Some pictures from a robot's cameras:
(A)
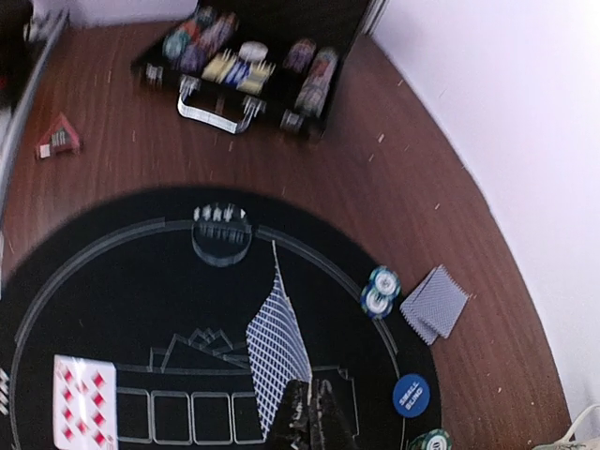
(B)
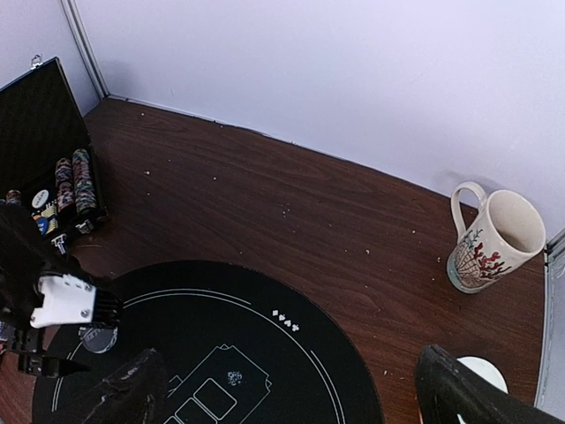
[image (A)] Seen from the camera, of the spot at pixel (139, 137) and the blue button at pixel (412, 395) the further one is the spot at pixel (139, 137).
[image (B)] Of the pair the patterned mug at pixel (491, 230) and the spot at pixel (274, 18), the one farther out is the spot at pixel (274, 18).
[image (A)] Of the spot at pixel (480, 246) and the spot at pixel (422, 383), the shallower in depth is the spot at pixel (422, 383).
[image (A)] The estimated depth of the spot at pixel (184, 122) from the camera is 15.0 in.
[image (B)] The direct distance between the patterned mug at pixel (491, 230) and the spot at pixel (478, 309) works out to 6.0 in.
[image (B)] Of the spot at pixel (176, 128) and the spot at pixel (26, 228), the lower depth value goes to the spot at pixel (26, 228).
